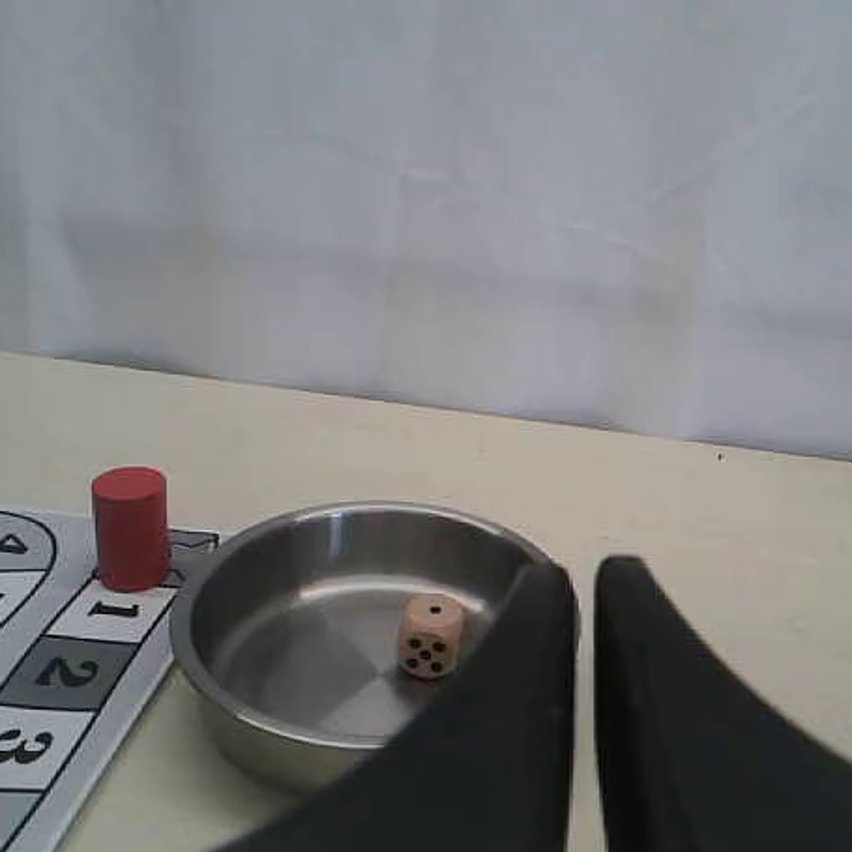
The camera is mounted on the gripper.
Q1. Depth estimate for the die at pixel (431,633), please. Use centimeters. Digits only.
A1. 42.6

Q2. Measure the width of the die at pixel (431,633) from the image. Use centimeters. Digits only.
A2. 2.9

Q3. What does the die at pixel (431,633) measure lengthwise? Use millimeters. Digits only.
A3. 40

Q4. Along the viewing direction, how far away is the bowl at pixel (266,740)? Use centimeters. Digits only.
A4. 34.1

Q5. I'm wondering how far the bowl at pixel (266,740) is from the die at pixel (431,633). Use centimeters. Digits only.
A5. 10.0

